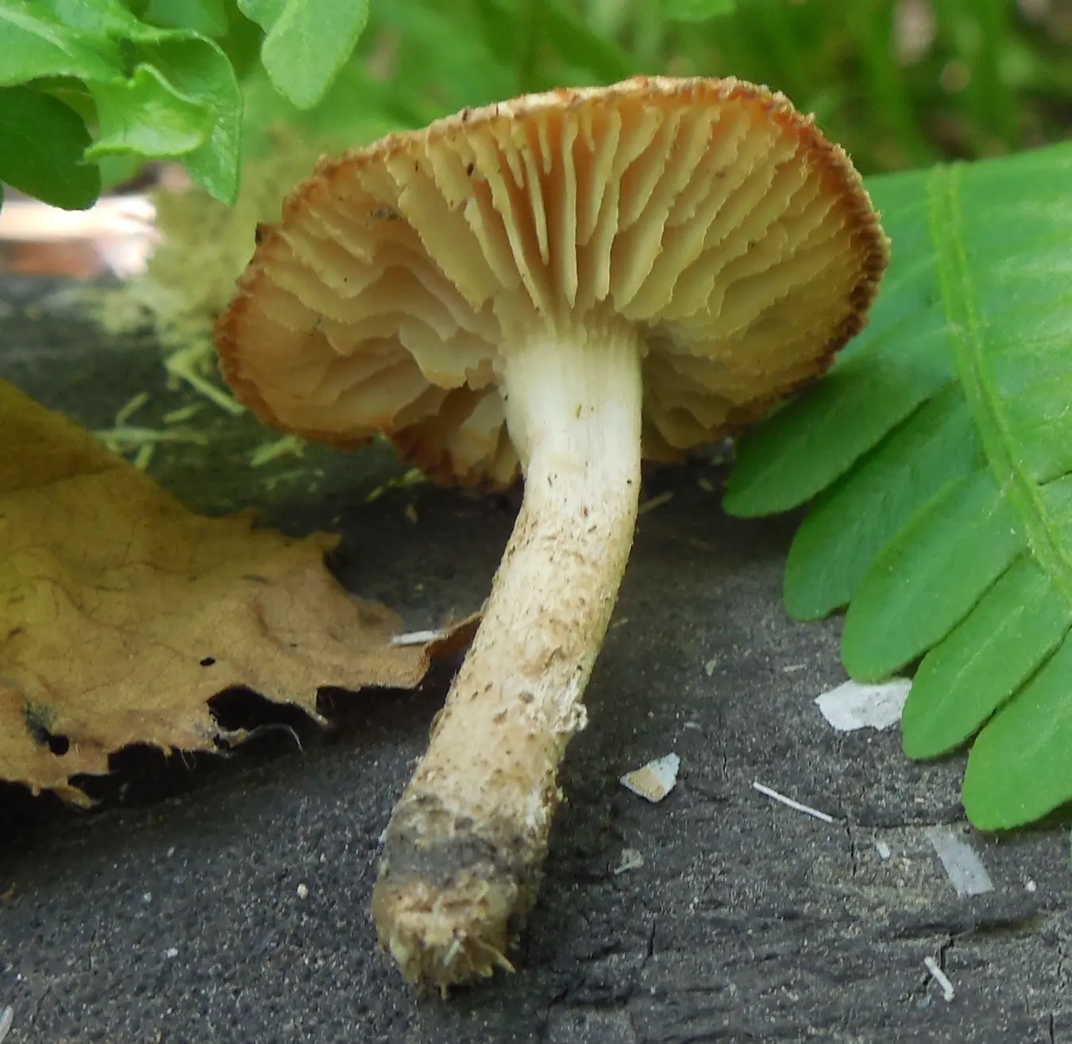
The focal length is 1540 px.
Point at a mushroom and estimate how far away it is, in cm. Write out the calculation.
Pixel: (557, 386)
Endpoints: (403, 971), (641, 77)
Span in the image = √((641 − 403)² + (971 − 77)²) = 925 px
Physical span ≈ 7.5 cm
Distance = focal length × physical span ÷ span in the image = 1540 × 7.5 ÷ 925 = 12.5 cm
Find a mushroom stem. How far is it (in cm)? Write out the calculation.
Pixel: (518, 667)
Endpoints: (432, 983), (609, 329)
Span in the image = √((609 − 432)² + (983 − 329)²) = 678 px
Physical span ≈ 5.2 cm
Distance = focal length × physical span ÷ span in the image = 1540 × 5.2 ÷ 678 = 11.8 cm
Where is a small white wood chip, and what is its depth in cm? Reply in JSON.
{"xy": [864, 704], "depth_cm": 12.5}
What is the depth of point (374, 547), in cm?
15.0
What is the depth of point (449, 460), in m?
0.15
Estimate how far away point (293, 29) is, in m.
0.11
